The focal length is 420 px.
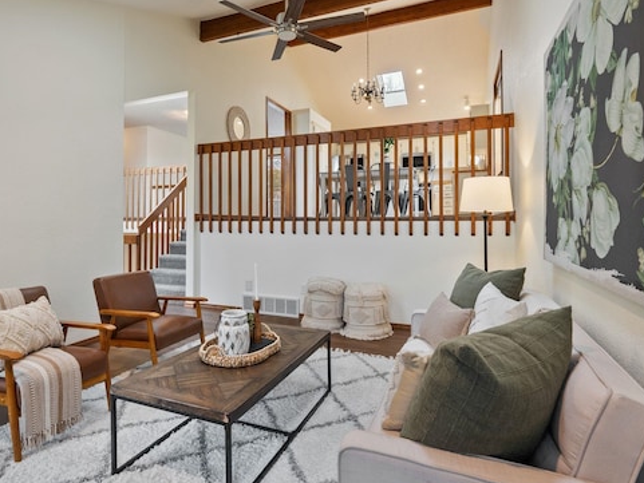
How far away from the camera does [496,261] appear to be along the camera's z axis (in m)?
4.23

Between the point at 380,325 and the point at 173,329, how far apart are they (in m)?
2.06

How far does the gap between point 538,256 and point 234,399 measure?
2.24 metres

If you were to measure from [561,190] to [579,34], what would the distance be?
2.19ft

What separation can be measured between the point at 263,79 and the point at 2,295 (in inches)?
223

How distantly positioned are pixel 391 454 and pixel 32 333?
216 centimetres

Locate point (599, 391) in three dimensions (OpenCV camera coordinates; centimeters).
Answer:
(67, 36, 108)

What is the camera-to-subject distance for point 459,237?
14.3 feet

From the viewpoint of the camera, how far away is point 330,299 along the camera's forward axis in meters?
4.40

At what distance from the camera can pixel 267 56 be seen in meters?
7.12

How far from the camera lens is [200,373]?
2002 millimetres

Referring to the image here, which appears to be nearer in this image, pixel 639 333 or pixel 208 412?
pixel 639 333

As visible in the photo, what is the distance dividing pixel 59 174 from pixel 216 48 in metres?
3.24

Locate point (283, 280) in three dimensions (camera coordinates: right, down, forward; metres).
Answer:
(-0.48, 0.46, 4.96)

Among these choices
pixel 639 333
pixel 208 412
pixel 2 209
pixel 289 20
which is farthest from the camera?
pixel 289 20

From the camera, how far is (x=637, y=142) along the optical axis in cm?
123

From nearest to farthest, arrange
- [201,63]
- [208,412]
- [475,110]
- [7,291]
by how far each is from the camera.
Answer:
[208,412] → [7,291] → [201,63] → [475,110]

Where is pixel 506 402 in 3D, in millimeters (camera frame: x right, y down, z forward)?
(458, 402, 1097)

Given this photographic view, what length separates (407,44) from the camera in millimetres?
7802

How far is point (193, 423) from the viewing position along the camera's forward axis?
2342mm

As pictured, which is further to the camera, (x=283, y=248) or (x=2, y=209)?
(x=283, y=248)

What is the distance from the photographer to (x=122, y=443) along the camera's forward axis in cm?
209

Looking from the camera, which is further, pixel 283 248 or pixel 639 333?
pixel 283 248
